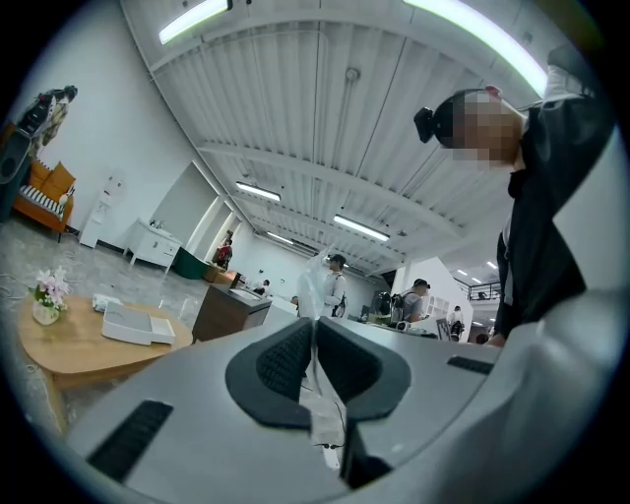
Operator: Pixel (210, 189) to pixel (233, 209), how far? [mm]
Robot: My estimate is 1094 millimetres.
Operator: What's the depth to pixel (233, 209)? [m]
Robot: The depth is 4.575 metres.
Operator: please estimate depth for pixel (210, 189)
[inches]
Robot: That's 140.7 inches.
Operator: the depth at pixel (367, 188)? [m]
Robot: It's 2.064 metres away.
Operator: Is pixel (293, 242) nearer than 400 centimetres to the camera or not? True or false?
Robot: false
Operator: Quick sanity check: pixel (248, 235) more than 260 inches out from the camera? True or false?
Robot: false
